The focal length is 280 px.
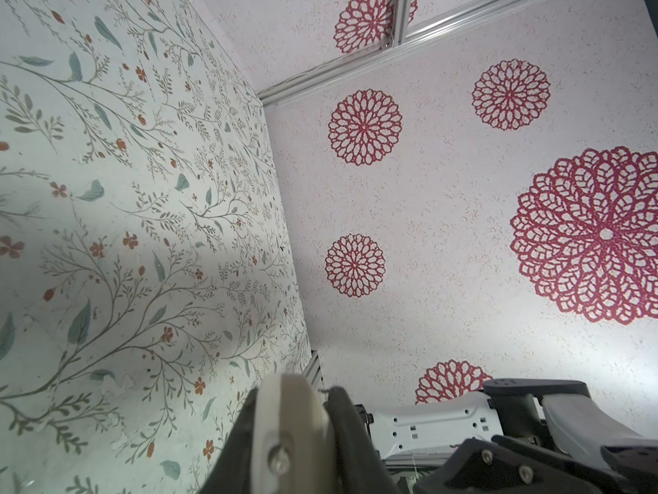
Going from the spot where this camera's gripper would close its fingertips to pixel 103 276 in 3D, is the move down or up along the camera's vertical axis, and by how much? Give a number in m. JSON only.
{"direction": "up", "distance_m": 0.026}

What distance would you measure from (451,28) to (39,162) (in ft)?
3.035

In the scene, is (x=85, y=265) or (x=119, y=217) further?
(x=119, y=217)

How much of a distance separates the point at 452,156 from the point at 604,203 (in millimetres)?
339

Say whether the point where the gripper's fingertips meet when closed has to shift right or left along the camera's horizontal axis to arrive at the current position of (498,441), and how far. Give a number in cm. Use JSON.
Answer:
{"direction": "right", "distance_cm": 12.8}

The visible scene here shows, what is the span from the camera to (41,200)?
17.6 cm

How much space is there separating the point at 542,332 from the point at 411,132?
569mm

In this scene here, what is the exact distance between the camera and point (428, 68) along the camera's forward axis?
0.789 meters

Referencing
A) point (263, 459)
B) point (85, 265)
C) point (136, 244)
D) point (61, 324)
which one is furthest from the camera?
point (136, 244)

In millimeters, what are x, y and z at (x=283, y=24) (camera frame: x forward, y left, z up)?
(641, 109, 492)

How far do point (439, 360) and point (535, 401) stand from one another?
0.322 metres

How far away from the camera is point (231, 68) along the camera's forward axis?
61.7cm

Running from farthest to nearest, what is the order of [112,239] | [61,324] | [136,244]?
[136,244], [112,239], [61,324]

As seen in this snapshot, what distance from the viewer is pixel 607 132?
724mm

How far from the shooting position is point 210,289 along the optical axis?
35.9cm

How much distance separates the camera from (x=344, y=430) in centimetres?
7.3

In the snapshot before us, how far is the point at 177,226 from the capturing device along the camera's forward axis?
0.317 metres

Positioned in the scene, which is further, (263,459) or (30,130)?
(30,130)

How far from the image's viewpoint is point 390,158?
0.802m

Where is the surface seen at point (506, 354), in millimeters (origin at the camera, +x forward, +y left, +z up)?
(745, -433, -249)

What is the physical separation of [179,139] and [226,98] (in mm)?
247

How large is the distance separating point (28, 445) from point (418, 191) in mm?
808

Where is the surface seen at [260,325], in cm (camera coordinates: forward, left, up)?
(48.4, 12.7, -13.2)

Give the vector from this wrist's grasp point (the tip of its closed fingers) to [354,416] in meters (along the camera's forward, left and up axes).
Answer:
(-0.015, -0.019, 0.006)

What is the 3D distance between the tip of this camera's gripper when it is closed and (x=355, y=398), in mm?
795

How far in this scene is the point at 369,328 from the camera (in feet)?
2.624

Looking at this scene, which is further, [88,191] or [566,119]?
[566,119]
